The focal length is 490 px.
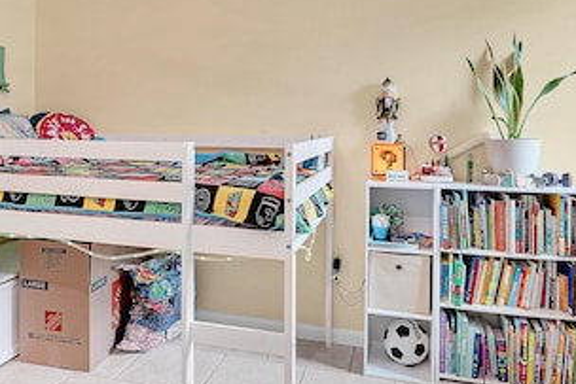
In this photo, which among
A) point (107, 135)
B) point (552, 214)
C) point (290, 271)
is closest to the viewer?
point (290, 271)

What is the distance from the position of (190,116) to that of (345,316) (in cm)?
147

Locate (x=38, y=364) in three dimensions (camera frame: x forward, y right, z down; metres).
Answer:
(2.51, -1.27, 0.85)

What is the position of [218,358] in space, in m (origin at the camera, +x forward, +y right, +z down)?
(2.73, -0.39, 0.85)

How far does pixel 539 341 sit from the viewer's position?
2.54 metres

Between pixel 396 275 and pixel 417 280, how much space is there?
98 mm

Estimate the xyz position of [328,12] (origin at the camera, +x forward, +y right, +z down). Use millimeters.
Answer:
(2722, 218, -1026)

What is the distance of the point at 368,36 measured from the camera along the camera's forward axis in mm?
2708

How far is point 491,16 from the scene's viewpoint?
2.58 meters

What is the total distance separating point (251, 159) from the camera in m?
2.70

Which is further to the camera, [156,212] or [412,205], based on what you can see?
[412,205]

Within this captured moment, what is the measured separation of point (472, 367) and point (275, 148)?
144 centimetres

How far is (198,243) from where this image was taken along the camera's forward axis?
1.86m

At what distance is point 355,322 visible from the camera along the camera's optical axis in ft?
9.73

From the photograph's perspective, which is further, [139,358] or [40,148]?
[139,358]

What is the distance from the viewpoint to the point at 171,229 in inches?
72.7

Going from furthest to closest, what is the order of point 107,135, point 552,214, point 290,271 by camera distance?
1. point 107,135
2. point 552,214
3. point 290,271

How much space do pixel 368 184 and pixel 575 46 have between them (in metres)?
1.22

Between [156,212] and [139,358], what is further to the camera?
[139,358]

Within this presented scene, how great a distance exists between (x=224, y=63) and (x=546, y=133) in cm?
174

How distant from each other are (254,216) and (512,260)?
141cm

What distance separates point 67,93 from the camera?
10.3 feet

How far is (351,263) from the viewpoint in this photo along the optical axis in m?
2.92
